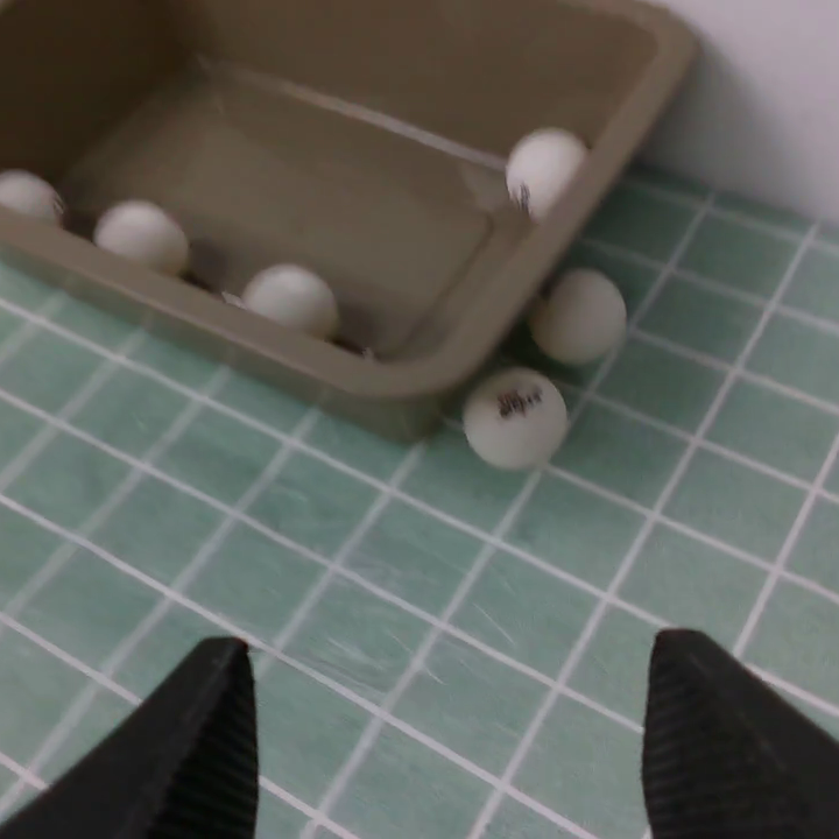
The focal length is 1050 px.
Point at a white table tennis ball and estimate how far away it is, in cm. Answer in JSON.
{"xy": [515, 403], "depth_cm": 29.8}
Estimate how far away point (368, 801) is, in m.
0.276
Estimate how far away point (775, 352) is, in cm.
31.6
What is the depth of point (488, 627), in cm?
28.8
